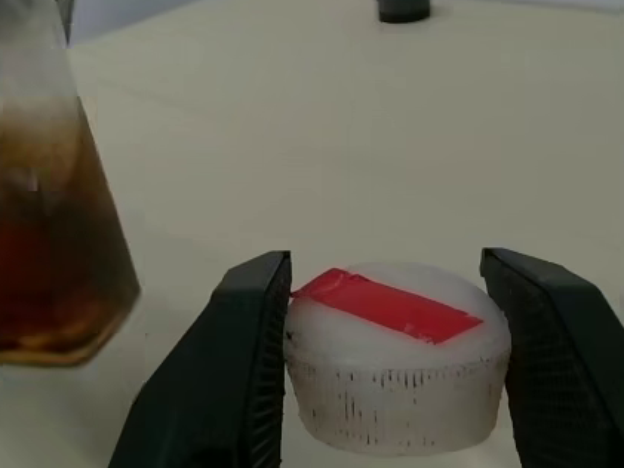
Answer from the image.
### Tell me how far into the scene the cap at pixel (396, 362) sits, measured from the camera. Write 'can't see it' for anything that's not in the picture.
7.7 cm or so.

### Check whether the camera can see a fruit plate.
No

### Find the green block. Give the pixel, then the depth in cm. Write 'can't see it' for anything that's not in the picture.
can't see it

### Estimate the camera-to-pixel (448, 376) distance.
7.7 cm, roughly.

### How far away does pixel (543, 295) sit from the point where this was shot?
7.8 cm.

